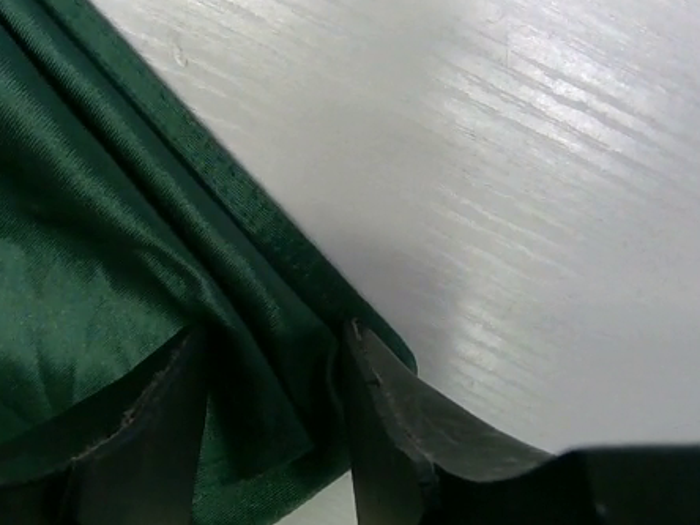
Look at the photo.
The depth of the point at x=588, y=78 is 13.1 cm.
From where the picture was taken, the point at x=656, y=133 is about 13.3 cm away.
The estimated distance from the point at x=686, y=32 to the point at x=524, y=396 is 8.6 cm.
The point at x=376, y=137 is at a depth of 13.7 cm.
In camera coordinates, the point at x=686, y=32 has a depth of 12.7 cm.
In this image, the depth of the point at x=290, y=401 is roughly 15.6 cm.
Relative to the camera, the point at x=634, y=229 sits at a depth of 14.0 cm.
